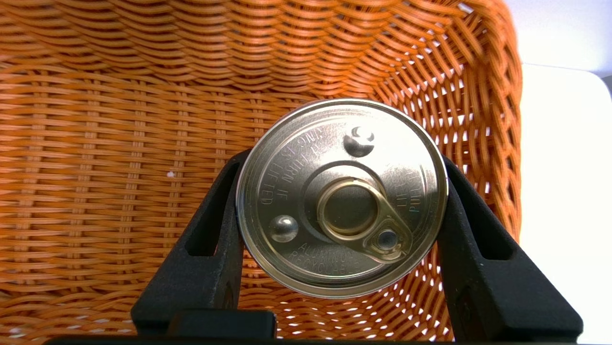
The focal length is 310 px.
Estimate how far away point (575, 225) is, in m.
0.257
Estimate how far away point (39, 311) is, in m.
0.154
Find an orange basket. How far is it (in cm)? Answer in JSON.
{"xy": [149, 84], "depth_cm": 18.2}
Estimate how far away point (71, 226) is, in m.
0.170
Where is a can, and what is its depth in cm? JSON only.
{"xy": [343, 190], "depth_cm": 9.3}
